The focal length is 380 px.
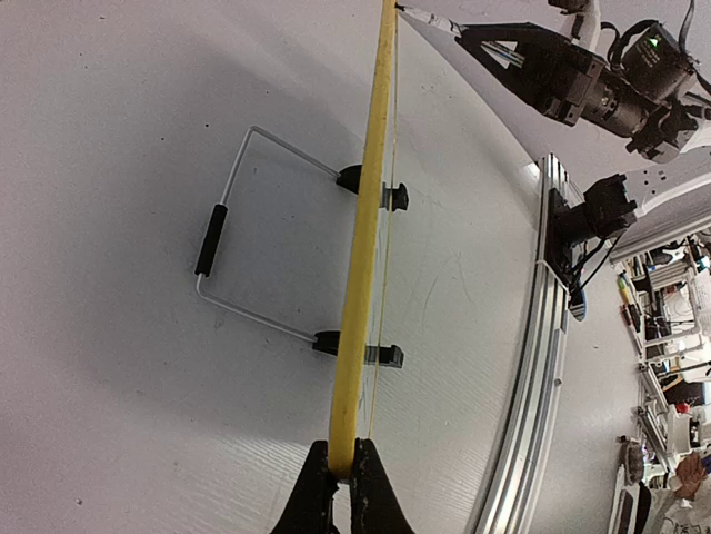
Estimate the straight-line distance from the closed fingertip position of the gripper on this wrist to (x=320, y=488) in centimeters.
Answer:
2.6

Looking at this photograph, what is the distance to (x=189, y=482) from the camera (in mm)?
200

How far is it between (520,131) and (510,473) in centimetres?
61.6

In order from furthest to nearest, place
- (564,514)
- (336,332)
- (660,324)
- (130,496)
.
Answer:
(660,324) → (564,514) → (336,332) → (130,496)

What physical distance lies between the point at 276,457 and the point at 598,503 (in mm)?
581

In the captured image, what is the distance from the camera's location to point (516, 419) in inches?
14.81

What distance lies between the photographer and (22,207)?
0.628 feet

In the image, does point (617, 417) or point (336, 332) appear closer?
point (336, 332)

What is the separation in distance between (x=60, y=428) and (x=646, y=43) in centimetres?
51.3

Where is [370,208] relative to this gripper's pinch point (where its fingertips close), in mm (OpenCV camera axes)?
(6, -65, 3)

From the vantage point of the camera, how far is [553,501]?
37.9 centimetres

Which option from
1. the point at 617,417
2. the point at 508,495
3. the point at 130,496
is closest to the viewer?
the point at 130,496

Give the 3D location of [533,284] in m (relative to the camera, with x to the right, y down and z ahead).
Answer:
(0.274, 0.035, 0.506)

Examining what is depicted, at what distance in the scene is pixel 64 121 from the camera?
0.733 feet

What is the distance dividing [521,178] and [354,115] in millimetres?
357

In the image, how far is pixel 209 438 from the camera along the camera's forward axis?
0.714 ft

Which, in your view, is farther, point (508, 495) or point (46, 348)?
point (508, 495)

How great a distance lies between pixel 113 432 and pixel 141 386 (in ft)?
0.116

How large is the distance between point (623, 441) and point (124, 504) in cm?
80.3

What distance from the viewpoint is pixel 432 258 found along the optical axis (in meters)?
0.392

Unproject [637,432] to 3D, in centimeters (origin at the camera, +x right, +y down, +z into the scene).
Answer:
(65.3, 38.5, 61.3)

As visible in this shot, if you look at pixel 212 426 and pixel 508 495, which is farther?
pixel 508 495

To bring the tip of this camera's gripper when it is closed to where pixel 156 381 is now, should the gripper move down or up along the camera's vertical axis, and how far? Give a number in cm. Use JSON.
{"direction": "down", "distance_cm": 2.5}

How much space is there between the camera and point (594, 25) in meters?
0.217

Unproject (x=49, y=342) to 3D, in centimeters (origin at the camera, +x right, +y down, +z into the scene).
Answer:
(-18.3, 5.0, 18.0)

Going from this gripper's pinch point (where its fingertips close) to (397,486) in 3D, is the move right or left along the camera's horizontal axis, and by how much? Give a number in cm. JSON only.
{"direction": "right", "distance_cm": 4.3}

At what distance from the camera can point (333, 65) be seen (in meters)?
0.417
